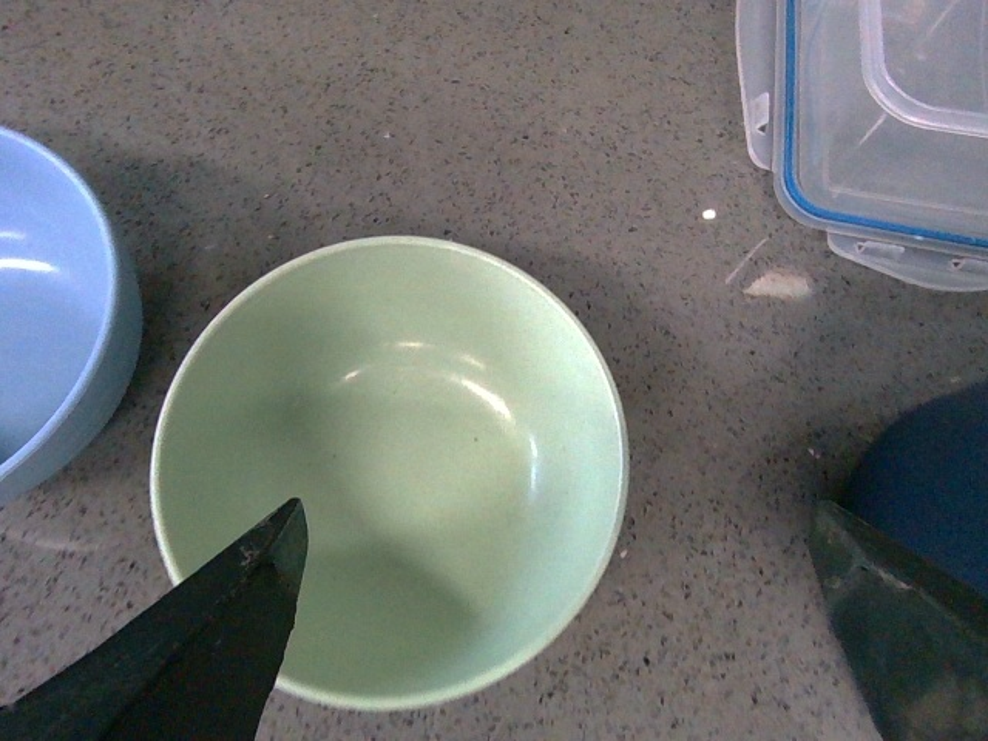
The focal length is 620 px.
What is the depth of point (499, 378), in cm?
22.9
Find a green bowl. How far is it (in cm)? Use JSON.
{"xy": [395, 382], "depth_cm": 23.3}
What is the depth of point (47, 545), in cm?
21.4
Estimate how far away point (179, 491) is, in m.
0.172
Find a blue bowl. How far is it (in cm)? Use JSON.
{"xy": [70, 300], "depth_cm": 23.7}
